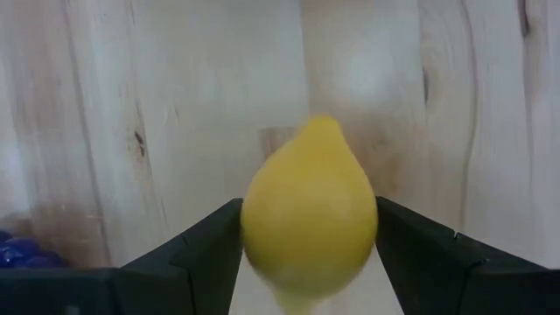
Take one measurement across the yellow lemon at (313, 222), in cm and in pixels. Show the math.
Real span ≈ 4.4 cm
Edges: (268, 157), (353, 278)
Apparent span = sqrt((353 - 268)^2 + (278 - 157)^2) = 148 px
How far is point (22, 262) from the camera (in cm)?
10.5
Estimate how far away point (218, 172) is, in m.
0.119
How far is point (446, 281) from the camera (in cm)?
6.4
